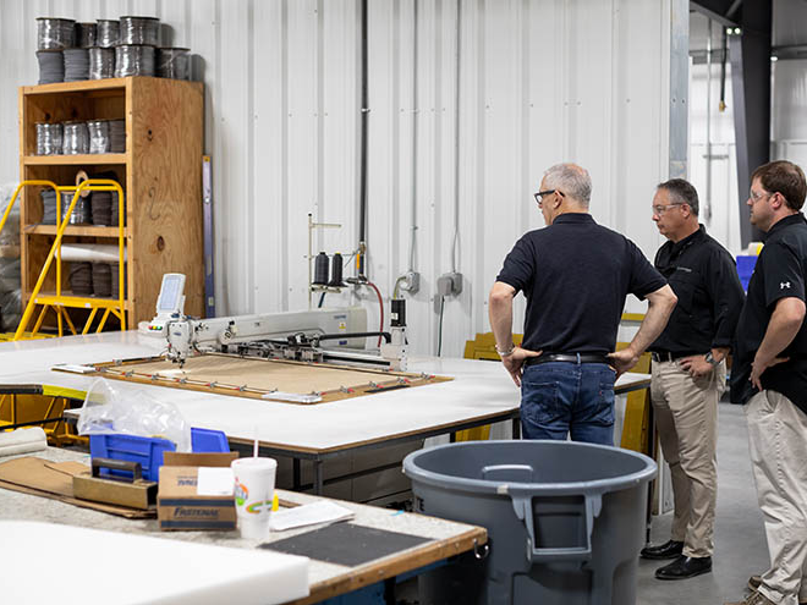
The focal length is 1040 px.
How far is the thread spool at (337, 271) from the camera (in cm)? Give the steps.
Endpoints: (336, 252), (336, 286)
Real span ≈ 19.4 cm
Apparent span = 286 − 252 = 34 px
Depth = focal length × real span ÷ apparent span = 1040 × 19.4 ÷ 34 = 593.4 cm
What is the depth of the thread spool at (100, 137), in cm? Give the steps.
Endpoints: (98, 120), (100, 154)
Real span ≈ 22.8 cm
Apparent span = √((100 − 98)² + (154 − 120)²) = 34 px
Depth = focal length × real span ÷ apparent span = 1040 × 22.8 ÷ 34 = 697.4 cm
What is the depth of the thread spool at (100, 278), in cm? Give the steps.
Endpoints: (102, 262), (101, 297)
Real span ≈ 23.8 cm
Apparent span = √((102 − 101)² + (297 − 262)²) = 35 px
Depth = focal length × real span ÷ apparent span = 1040 × 23.8 ÷ 35 = 707.2 cm
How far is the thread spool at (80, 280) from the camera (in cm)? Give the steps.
Endpoints: (80, 262), (80, 295)
Real span ≈ 23.3 cm
Apparent span = 295 − 262 = 33 px
Depth = focal length × real span ÷ apparent span = 1040 × 23.3 ÷ 33 = 734.3 cm
